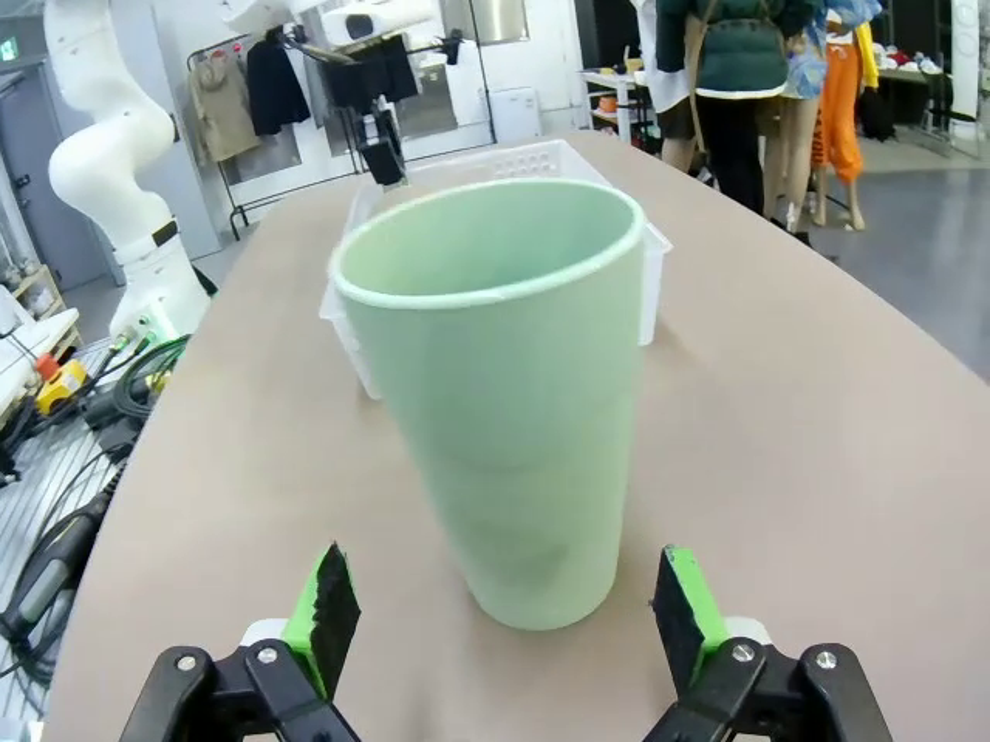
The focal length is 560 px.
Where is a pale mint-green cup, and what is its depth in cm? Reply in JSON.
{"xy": [497, 348], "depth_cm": 12.3}
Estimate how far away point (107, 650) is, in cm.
22.7
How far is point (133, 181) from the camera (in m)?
0.669
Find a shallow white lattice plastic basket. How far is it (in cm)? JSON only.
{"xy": [551, 158], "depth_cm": 53.3}
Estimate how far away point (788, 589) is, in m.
0.209
